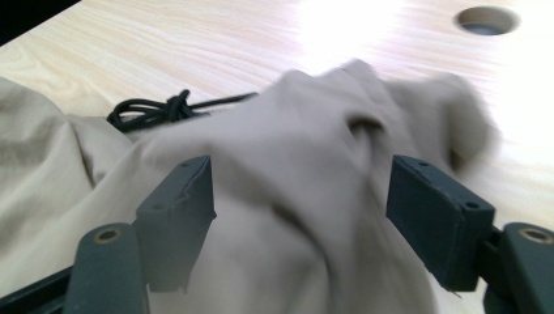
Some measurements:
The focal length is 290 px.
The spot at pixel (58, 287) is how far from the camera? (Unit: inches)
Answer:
Roughly 2.3 inches from the viewpoint.
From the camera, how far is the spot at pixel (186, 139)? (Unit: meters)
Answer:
Roughly 0.205 meters from the viewpoint.
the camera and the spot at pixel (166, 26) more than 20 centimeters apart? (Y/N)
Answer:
Y
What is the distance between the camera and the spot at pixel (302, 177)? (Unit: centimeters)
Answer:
17.7 centimeters.
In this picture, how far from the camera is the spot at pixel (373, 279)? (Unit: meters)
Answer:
0.140 meters from the camera.
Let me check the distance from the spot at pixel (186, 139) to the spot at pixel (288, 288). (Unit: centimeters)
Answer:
Just about 12.2 centimeters.
